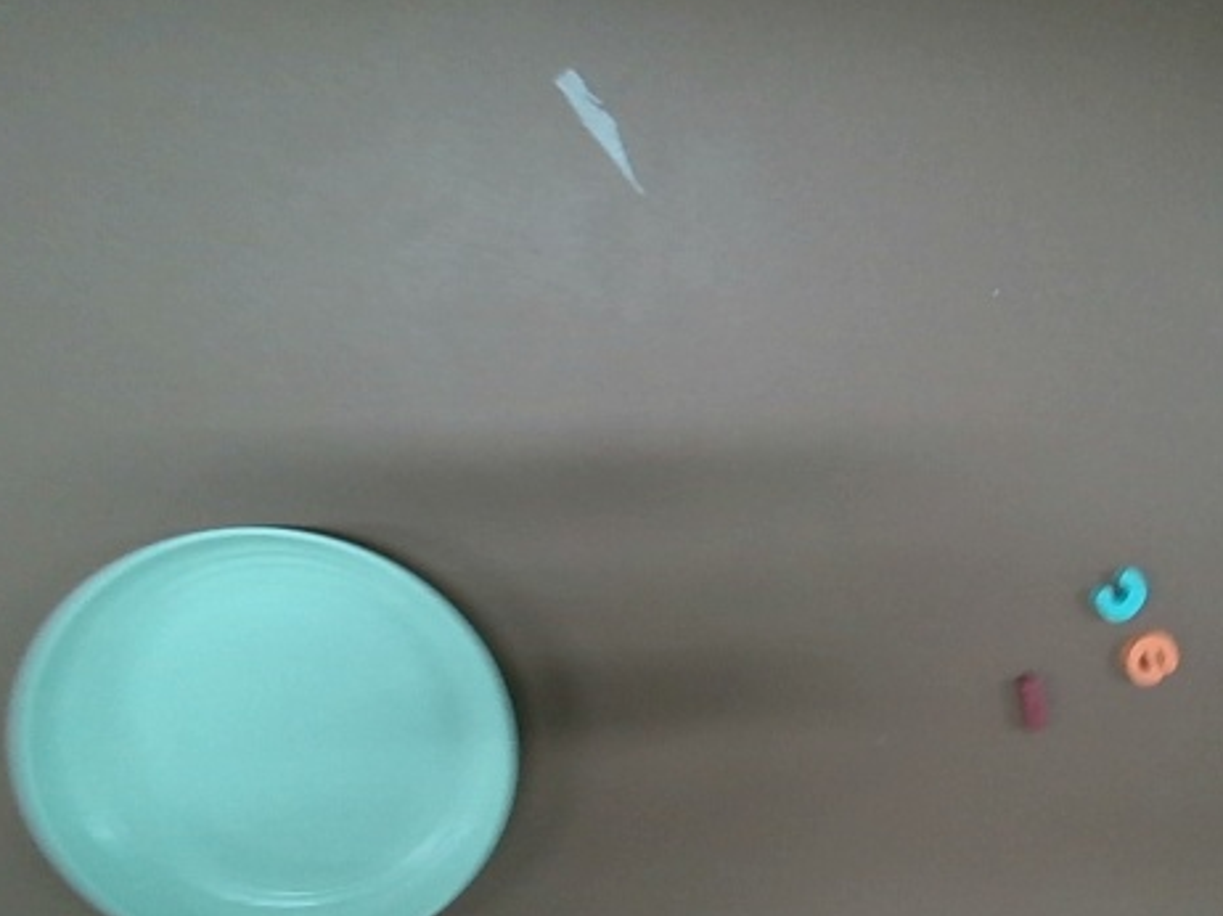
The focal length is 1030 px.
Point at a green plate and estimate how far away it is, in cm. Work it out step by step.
Pixel: (266, 726)
Edge pixels: (9, 745), (517, 745)
Span in the image = 517 - 9 = 508 px
Actual span ≈ 20.1 cm
Distance from the camera = focal length × actual span / span in the image = 1030 × 20.1 / 508 = 40.8 cm
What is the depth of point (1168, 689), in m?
0.514
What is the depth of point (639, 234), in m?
0.424
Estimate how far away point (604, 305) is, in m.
0.429
